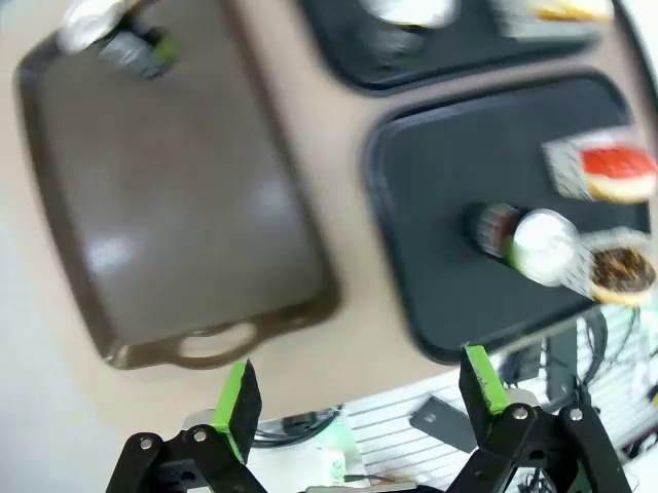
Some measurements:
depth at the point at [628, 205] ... 0.345m.
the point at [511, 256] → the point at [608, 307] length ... 0.479m.
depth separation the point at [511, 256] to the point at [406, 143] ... 0.082m.
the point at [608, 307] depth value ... 0.536m.
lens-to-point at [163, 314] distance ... 0.367m.
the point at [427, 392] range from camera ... 0.556m.
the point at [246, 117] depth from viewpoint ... 0.326m.
